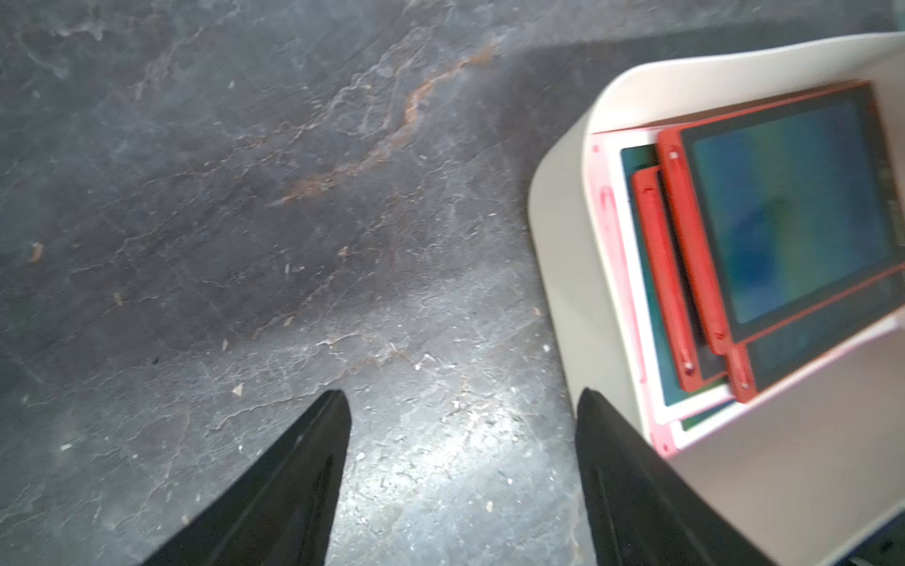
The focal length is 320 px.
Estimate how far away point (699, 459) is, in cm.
21.2
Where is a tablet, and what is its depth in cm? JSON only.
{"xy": [784, 197], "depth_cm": 21.3}
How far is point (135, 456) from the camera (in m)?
0.154
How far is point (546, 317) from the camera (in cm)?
21.4
